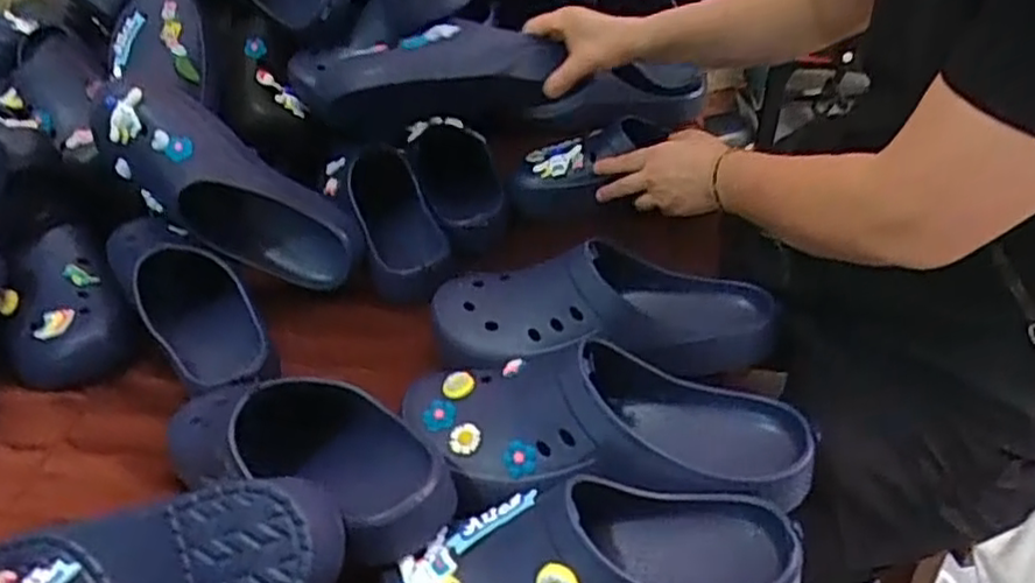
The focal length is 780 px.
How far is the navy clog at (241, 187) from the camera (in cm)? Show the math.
Opposite edges: (94, 95), (344, 284)
Real size ~ 31.5 cm
Size in the image = sqrt((344 - 94)**2 + (284 - 95)**2) = 313 px
Distance from the camera = focal length * real size / size in the image = 780 * 31.5 / 313 = 78.5 cm
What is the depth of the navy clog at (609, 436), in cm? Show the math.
Opposite edges: (409, 426), (809, 420)
Real size ~ 28.7 cm
Size in the image = sqrt((809 - 409)**2 + (426 - 420)**2) = 400 px
Distance from the camera = focal length * real size / size in the image = 780 * 28.7 / 400 = 56.0 cm
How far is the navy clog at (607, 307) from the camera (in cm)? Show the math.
Opposite edges: (432, 298), (781, 314)
Real size ~ 29.4 cm
Size in the image = sqrt((781 - 432)**2 + (314 - 298)**2) = 349 px
Distance from the camera = focal length * real size / size in the image = 780 * 29.4 / 349 = 65.7 cm
